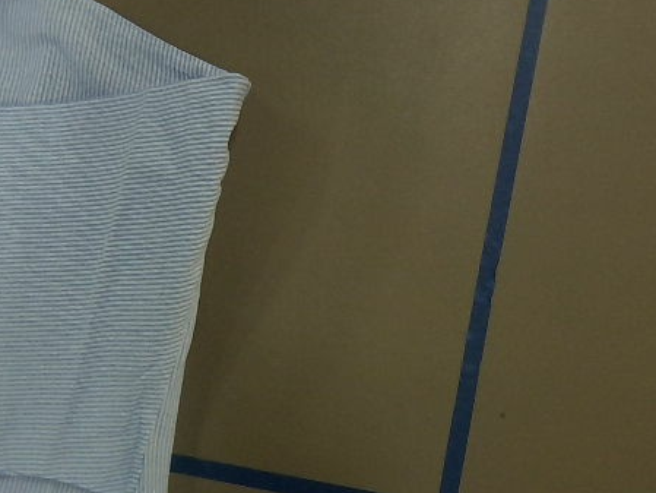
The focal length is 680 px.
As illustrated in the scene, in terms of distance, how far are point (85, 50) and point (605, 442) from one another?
34.7 cm

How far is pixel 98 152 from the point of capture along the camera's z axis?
35.4 cm

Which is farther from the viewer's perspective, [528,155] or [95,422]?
[528,155]

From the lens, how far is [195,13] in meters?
0.372

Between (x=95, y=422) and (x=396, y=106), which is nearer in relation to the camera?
(x=95, y=422)

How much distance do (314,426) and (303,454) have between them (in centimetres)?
1.6

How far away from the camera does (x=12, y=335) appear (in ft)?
1.148

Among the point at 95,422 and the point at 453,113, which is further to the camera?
the point at 453,113

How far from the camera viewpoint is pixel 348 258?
1.193 ft

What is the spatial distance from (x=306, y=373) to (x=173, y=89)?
0.162m

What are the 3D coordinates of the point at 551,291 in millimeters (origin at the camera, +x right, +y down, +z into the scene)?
(119, 24, 366)

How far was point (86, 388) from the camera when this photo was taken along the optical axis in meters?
0.348

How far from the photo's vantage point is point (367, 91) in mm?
371

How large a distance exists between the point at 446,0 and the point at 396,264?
14.7cm

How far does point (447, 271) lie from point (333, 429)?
0.340 ft

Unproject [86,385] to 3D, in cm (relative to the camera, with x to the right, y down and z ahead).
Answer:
(-12.6, 7.3, 34.8)

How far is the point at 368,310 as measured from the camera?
36.2 cm

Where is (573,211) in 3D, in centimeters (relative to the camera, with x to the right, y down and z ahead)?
(13.1, -1.9, 36.9)

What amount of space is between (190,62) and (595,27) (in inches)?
8.72

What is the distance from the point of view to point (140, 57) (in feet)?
1.208

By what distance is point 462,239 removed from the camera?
1.202ft
